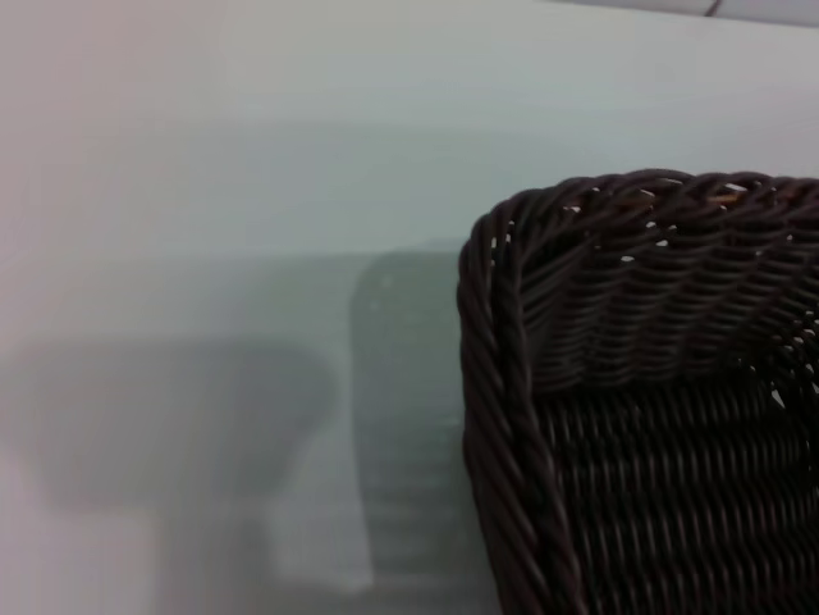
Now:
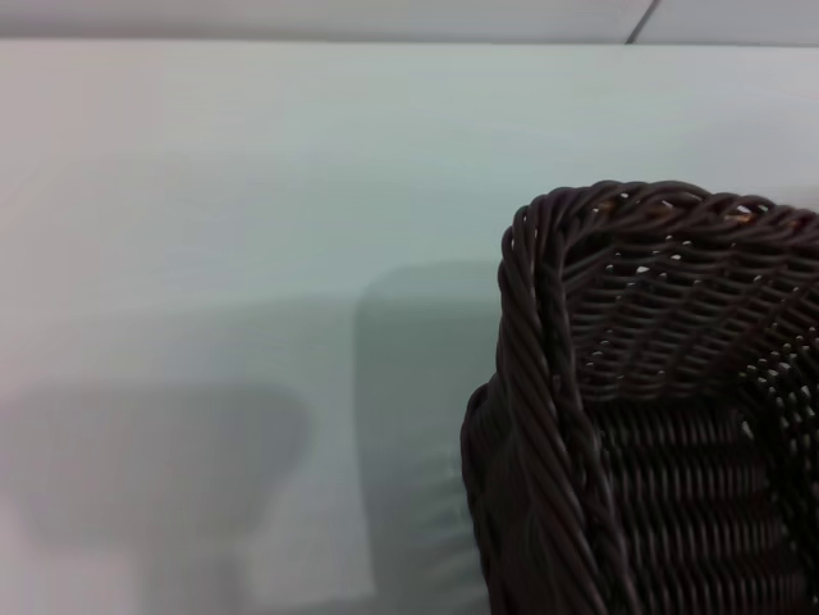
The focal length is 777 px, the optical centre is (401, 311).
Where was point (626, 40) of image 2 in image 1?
[706, 12]
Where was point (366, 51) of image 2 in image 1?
[438, 0]
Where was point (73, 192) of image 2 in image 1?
[134, 117]
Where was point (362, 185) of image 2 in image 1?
[426, 134]
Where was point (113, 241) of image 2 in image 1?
[172, 169]
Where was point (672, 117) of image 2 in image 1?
[748, 93]
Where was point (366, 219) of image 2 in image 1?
[428, 170]
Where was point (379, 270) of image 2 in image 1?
[439, 223]
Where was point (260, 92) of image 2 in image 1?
[328, 32]
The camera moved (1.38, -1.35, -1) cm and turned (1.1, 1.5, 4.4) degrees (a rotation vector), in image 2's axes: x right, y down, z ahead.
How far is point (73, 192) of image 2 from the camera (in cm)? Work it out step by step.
Same point in image 1: (134, 117)
Lens distortion: small
With the camera's turn undone = (134, 117) rotated by (-1.1, -1.5, -4.4) degrees = (99, 153)
Parallax in y = 153 - 192 = -39 px
Pixels from centre = 153 - 311 = -158 px
Depth = (focal length * move down - pixels from centre * move ahead) / parallax = (777 * (-1.35) - (-158) * (-1)) / (-39) = (-1048.95 - 158) / (-39) = -1206.95 / (-39) = 30.9 cm
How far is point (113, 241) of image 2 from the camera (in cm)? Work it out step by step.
Same point in image 1: (172, 169)
Lens distortion: small
With the camera's turn undone = (172, 169) rotated by (-1.1, -1.5, -4.4) degrees = (141, 202)
Parallax in y = 202 - 241 = -39 px
Pixels from centre = 202 - 311 = -109 px
Depth = (focal length * move down - pixels from centre * move ahead) / parallax = (777 * (-1.35) - (-109) * (-1)) / (-39) = (-1048.95 - 109) / (-39) = -1157.95 / (-39) = 29.7 cm
